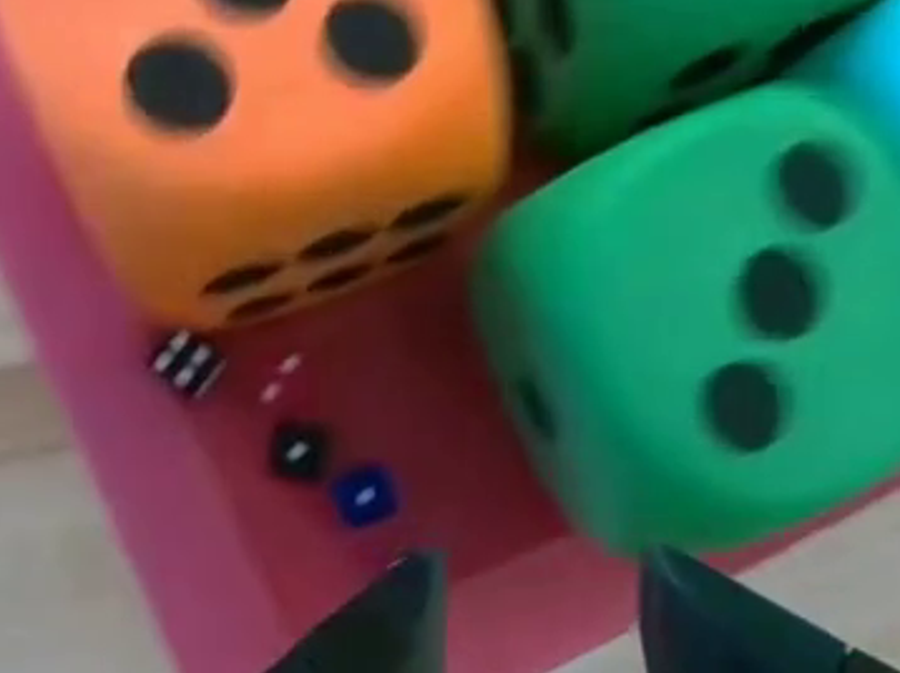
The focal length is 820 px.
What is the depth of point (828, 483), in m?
0.15
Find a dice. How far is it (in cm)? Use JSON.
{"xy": [270, 111], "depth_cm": 13.2}
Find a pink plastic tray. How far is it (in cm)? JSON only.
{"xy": [252, 563], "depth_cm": 20.9}
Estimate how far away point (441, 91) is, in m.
0.14
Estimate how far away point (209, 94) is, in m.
0.13
